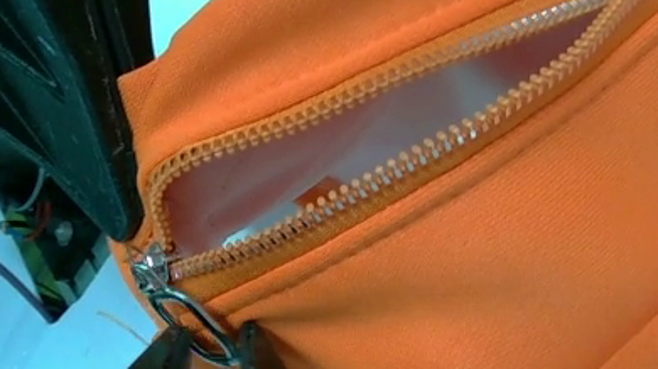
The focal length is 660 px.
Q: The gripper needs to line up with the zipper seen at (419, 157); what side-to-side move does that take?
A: Right 3.9 cm
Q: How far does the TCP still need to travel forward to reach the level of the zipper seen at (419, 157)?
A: 1.1 cm
